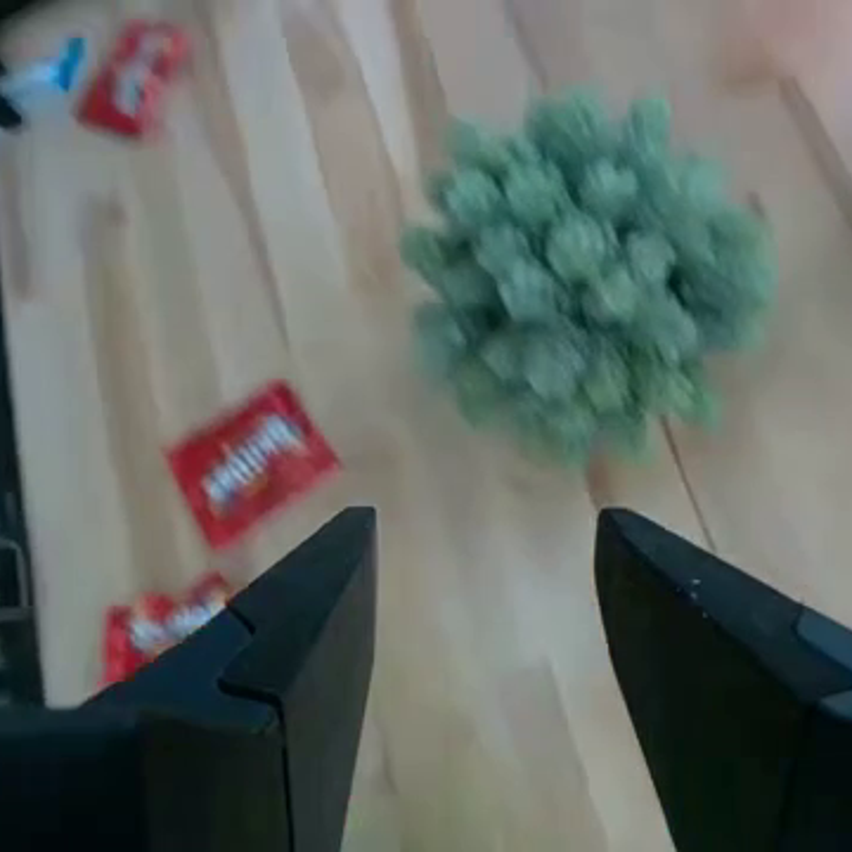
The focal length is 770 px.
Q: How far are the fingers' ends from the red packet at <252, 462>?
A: 33.2 centimetres
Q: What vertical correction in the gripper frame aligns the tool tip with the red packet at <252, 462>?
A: down: 11.4 centimetres
